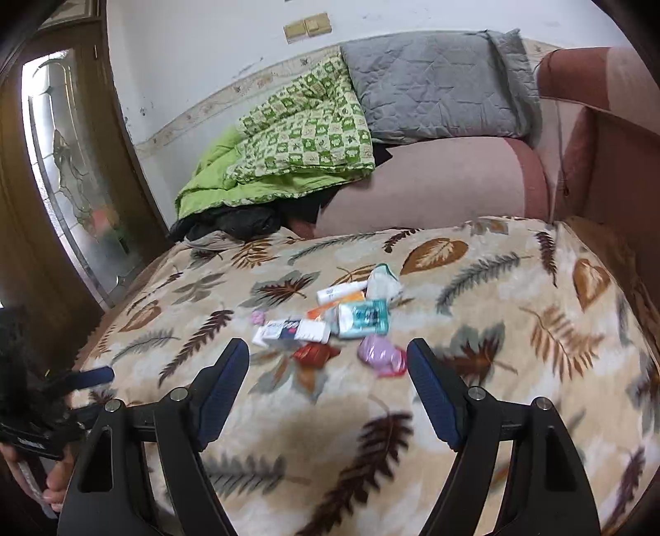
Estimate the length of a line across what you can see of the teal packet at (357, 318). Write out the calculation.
Real size ≈ 7.6 cm
Endpoints: (338, 320), (387, 317)
Size in pixels = √((387 - 338)² + (320 - 317)²) = 49 px
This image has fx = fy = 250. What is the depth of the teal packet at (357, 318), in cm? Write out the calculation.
Depth = focal length · real size / size in pixels = 250 · 7.6 / 49 = 38.8 cm
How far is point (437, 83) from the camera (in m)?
0.52
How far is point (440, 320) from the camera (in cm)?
36.7
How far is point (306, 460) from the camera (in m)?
0.24
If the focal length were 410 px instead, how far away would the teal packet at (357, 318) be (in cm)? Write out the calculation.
Depth = focal length · real size / size in pixels = 410 · 7.6 / 49 = 63.6 cm
